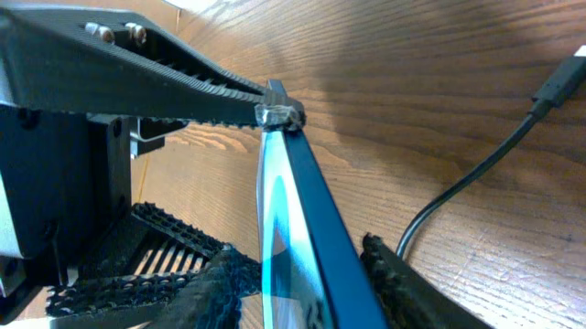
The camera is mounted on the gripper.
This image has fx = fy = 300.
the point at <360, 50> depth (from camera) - 24 cm
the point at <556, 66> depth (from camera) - 14 cm
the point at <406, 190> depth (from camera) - 18 cm
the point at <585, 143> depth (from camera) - 12 cm
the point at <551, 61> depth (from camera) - 14 cm
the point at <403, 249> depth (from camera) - 18 cm
